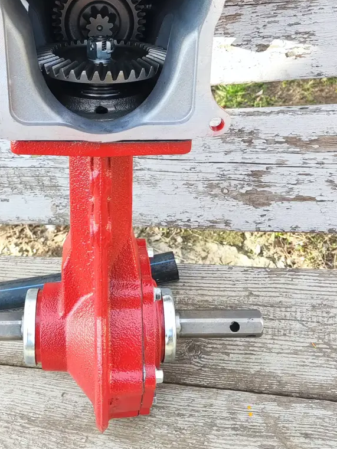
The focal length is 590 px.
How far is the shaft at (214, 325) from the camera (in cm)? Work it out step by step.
Edges: (178, 323), (263, 323)
True size: about 8.1 cm
Apparent size = 263 - 178 = 85 px
Distance = focal length * true size / apparent size = 590 * 8.1 / 85 = 56.2 cm
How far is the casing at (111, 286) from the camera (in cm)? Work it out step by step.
Edges: (100, 143), (100, 430)
True size: about 26.0 cm
Apparent size = 430 - 143 = 287 px
Distance = focal length * true size / apparent size = 590 * 26.0 / 287 = 53.4 cm
